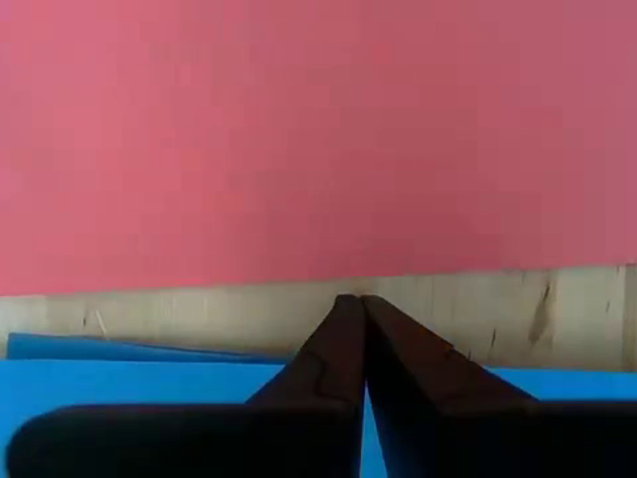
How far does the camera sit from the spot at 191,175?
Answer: about 10.5 cm
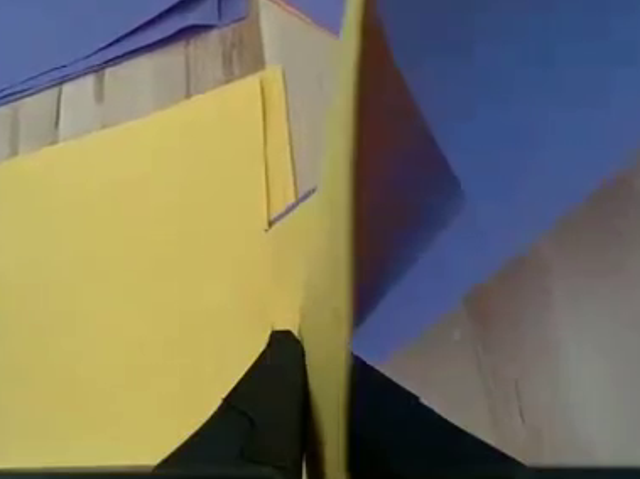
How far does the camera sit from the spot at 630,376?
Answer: about 23.7 cm
